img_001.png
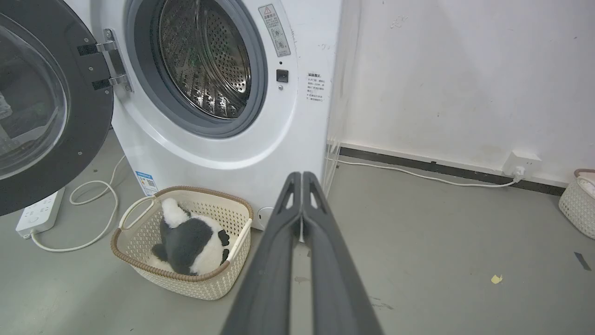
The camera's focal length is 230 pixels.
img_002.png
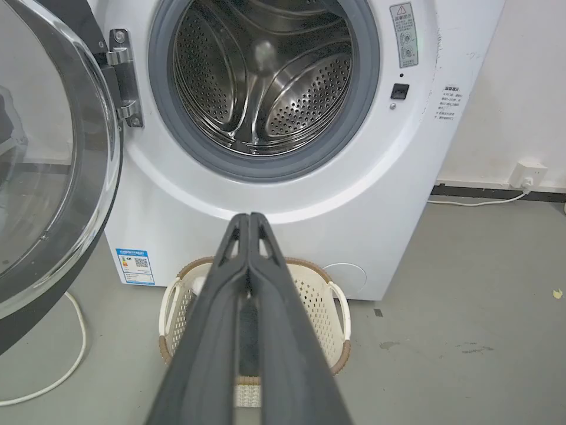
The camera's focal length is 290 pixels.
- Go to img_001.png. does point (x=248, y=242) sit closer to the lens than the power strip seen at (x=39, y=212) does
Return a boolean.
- true
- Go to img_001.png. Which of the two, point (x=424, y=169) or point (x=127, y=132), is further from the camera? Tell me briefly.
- I think point (x=424, y=169).
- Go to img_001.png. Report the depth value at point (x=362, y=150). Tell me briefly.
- Its depth is about 1026 millimetres.
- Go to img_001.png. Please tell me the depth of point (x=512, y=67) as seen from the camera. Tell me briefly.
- Somewhere near 702 millimetres.
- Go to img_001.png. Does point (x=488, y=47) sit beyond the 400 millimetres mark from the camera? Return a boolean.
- true
